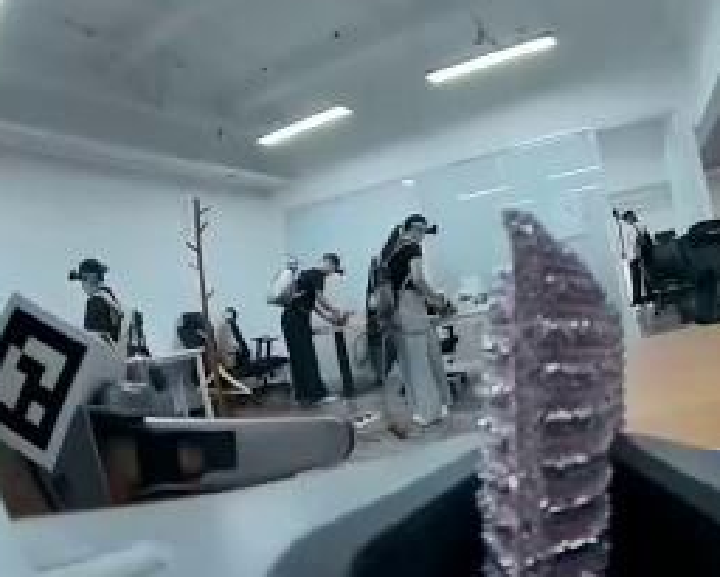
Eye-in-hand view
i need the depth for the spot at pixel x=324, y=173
558 cm.
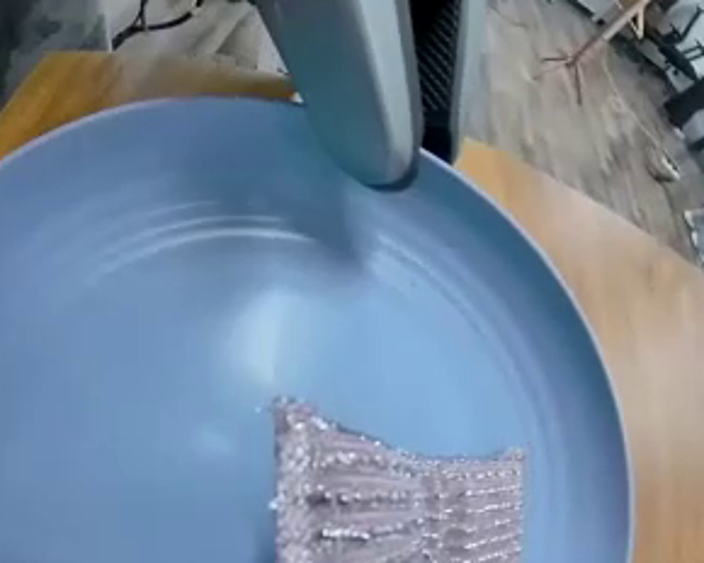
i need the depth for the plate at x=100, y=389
10 cm.
